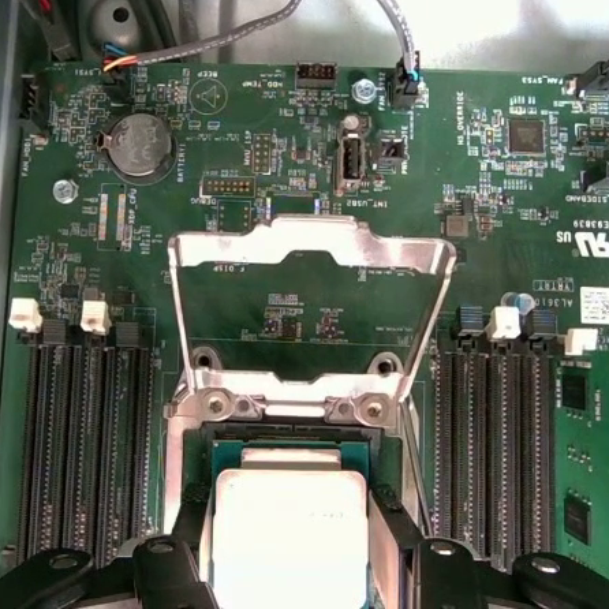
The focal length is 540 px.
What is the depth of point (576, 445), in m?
0.147
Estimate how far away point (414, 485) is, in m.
0.161
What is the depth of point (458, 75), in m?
0.174
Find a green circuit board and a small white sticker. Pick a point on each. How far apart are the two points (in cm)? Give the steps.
Green circuit board: pixel (482, 168), depth ≈ 17.1 cm
Small white sticker: pixel (601, 302), depth ≈ 16.6 cm
Difference across the image ≈ 5.5 cm
Depth difference = 17.1 - 16.6 = 0.5 cm
Straight-line distance = √(difference across the image² + depth difference²) = √(5.5² + 0.5²) = 5.5 cm
